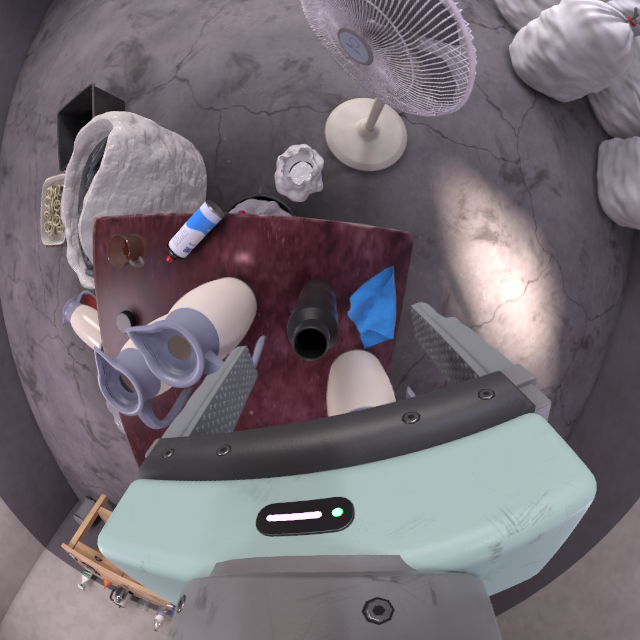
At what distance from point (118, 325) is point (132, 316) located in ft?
0.170

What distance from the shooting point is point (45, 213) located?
82.3cm

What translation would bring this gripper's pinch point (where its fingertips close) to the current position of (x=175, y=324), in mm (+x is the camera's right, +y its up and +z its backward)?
(-202, 9, -164)

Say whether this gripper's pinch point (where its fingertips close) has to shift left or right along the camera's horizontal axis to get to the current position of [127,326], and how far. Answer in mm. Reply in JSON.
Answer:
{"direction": "left", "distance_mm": 515}

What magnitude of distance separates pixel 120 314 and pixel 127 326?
38mm

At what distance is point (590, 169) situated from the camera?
1.010 m

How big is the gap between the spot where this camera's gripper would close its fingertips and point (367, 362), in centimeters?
41.2

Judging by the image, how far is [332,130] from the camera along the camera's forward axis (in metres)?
1.058

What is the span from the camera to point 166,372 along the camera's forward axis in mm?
385

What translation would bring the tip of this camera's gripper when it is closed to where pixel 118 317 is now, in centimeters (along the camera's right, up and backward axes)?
(-54.3, 2.1, -43.7)

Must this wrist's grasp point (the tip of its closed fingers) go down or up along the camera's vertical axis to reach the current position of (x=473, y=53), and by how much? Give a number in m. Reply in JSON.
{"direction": "up", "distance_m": 0.379}

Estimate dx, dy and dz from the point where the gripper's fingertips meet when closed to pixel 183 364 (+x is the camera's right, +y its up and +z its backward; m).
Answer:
(-0.217, -0.054, -0.213)

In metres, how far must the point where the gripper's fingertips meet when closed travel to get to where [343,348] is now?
0.476

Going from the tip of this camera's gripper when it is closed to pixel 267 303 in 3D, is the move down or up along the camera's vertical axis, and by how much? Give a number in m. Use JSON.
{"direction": "up", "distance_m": 0.052}

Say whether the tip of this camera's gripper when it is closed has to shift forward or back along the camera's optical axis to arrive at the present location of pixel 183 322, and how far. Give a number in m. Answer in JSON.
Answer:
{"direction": "forward", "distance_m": 0.189}

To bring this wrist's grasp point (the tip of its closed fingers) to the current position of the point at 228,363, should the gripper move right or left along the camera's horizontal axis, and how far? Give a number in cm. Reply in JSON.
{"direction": "left", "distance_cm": 6.2}

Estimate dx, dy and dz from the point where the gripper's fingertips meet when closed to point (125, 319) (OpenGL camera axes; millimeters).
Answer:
(-517, 16, -438)

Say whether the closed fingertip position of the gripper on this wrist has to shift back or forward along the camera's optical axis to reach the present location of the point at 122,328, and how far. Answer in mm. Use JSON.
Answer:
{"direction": "forward", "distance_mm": 446}

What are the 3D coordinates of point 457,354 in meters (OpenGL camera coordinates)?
(0.056, -0.014, -0.106)
